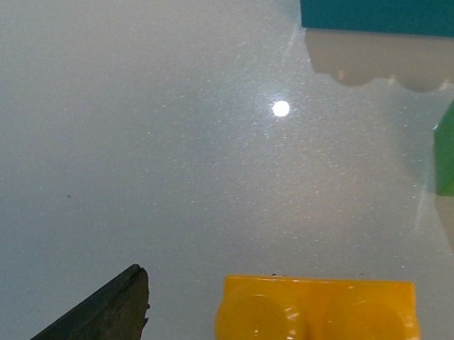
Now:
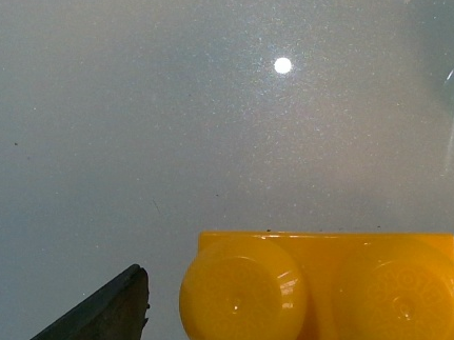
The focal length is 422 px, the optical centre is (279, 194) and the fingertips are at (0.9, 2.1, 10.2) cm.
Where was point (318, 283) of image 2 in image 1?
[314, 315]
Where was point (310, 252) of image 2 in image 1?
[308, 292]
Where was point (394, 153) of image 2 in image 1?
[375, 214]
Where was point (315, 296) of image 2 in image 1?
[311, 325]
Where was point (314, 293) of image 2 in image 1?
[310, 323]
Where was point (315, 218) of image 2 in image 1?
[311, 265]
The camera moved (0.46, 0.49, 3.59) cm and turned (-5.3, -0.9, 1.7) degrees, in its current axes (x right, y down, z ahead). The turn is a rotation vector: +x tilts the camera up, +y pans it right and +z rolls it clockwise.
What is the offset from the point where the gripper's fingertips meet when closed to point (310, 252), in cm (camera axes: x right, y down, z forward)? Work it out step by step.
Match in image 1: (308, 292)
Lens distortion: small
Without the rotation = (308, 292) rotated by (5.3, 0.9, -1.7) degrees = (316, 251)
Disparity in x = 316 - 310 = 6 px, too small to triangulate
Depth ≈ 9.4 cm
Right of the camera = (x - centre x) · depth / focal length = (310 - 279) · 9.4 / 422 = 0.7 cm
Down from the camera = (y - centre y) · depth / focal length = (252 - 194) · 9.4 / 422 = 1.3 cm
From the fingertips = (right, down, depth) - fingertips = (0.7, 1.3, 9.4) - (0.9, 2.1, 10.2) = (-0.2, -0.8, -0.8) cm
Between the fingers? maybe
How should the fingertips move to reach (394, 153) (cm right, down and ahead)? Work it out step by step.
Match in image 1: (375, 214)
Lens distortion: small
Without the rotation = (375, 214) rotated by (5.3, 0.9, -1.7) degrees = (382, 172)
Disparity in y = 172 - 153 = 19 px
Pixels from centre = 172 - 194 = -22 px
Depth = (focal length · move down - pixels from centre · move ahead) / disparity = (422 · 0.49 - (-22) · 3.59) / 19 = (206.78 - (-78.98)) / 19 = 285.76 / 19 = 15.0 cm
Right of the camera = (x - centre x) · depth / focal length = (394 - 279) · 15.0 / 422 = 4.1 cm
Down from the camera = (y - centre y) · depth / focal length = (153 - 194) · 15.0 / 422 = -1.5 cm
From the fingertips = (right, down, depth) - fingertips = (4.1, -1.5, 15.0) - (0.9, 2.1, 10.2) = (3.2, -3.6, 4.8) cm
Between the fingers? no
